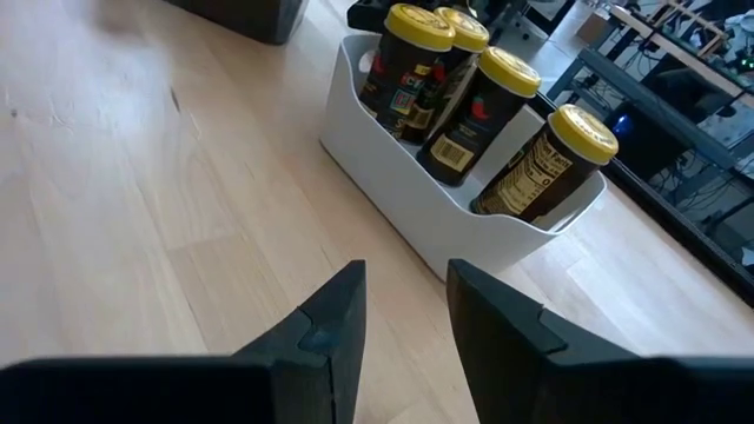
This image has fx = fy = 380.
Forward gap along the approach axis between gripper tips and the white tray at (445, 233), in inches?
roughly 5.1in
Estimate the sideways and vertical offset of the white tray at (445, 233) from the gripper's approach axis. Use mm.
right: 34mm, down: 45mm
